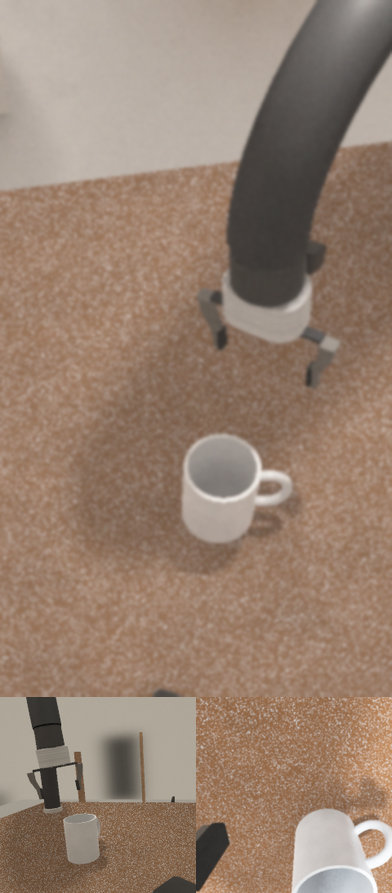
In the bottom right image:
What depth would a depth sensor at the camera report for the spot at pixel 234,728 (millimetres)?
226 mm.
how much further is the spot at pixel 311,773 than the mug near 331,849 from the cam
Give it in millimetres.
50 mm.
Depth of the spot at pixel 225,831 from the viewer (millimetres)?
109 mm.
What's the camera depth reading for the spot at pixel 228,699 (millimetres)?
215 mm.
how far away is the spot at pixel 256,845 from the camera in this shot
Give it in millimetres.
287 mm.
